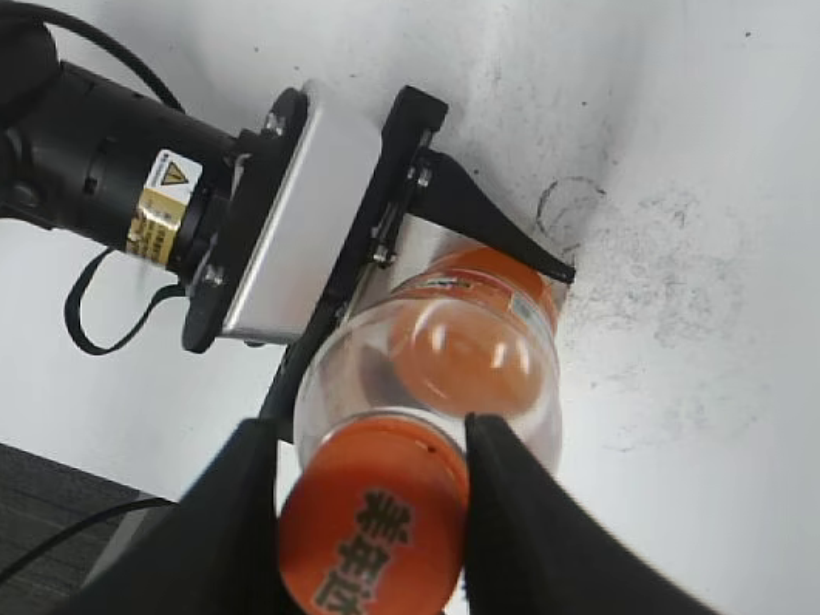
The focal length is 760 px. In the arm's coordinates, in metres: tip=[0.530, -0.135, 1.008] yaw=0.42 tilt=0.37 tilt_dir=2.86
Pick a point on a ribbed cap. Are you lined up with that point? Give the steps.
Ribbed cap: at (374, 553)
Going straight down, the gripper lands at: (374, 478)
Gap right in the image ≈ 0.004 m
Gap up in the image ≈ -0.004 m
Image right, in the arm's axes = (cos(yaw), sin(yaw)) = (cos(0.42), sin(0.42)) = (0.913, 0.408)
Image up, in the arm's axes = (-sin(yaw), cos(yaw)) = (-0.408, 0.913)
Move = gap right × image right + gap up × image up = 0.004 × (0.913, 0.408) + (-0.004) × (-0.408, 0.913) = (0.005, -0.002) m
New position = tip + move = (0.530, -0.135) + (0.005, -0.002) = (0.535, -0.137) m
Length of the move = √(0.005² + (-0.002)²) = 0.005 m
Lined up (within 0.02 m)? 0.005 < 0.02, so yes
